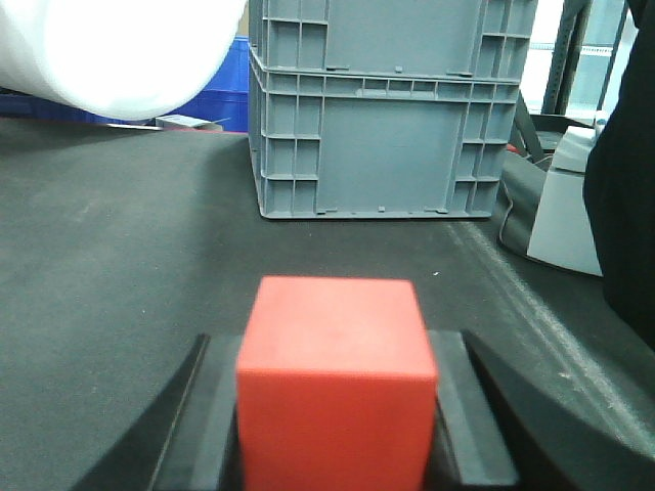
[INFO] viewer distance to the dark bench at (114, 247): 0.681 m
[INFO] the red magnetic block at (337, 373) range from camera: 0.078 m
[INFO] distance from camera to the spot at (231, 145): 1.192 m
